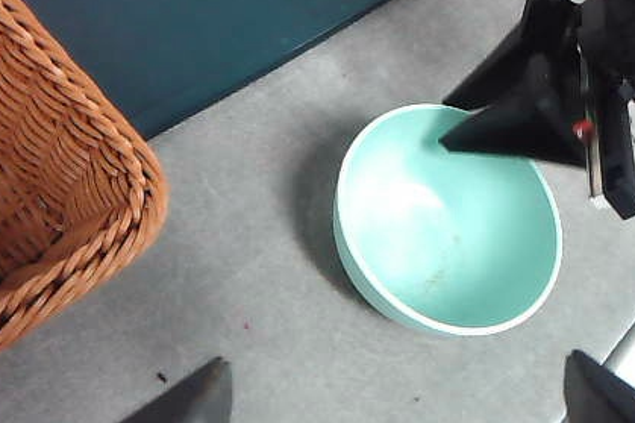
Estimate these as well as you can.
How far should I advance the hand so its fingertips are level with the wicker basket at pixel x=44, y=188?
0.181m

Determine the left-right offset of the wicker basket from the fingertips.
Left 0.157m

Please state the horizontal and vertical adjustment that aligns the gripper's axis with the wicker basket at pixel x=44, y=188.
Left 0.157m; down 0.027m

